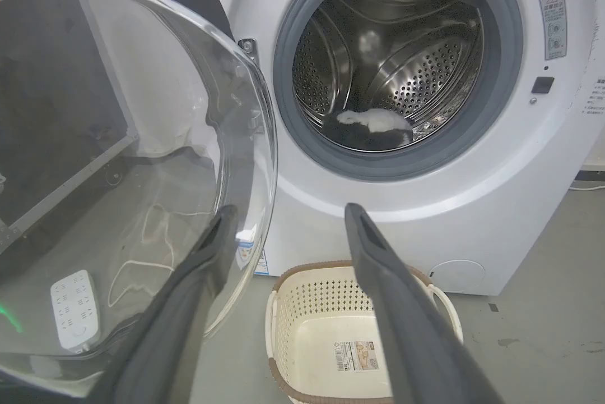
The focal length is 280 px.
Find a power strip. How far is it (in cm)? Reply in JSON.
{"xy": [75, 308], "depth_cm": 64.4}
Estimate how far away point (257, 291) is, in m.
0.678
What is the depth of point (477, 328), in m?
0.574
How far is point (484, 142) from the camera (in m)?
0.415
